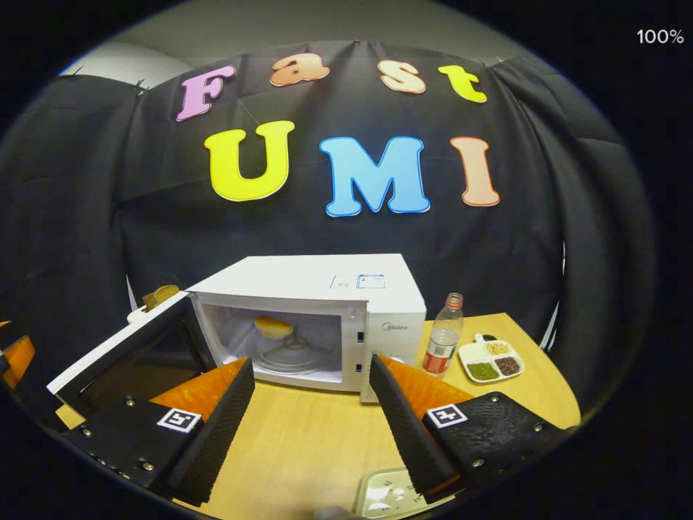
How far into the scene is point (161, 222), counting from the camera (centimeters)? roughly 68.1cm
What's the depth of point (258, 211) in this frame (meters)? roughly 0.716m
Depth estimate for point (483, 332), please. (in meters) roughly 0.560m
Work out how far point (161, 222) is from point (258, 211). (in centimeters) roughly 42.9cm
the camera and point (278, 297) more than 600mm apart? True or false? false
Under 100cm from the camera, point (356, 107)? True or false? true
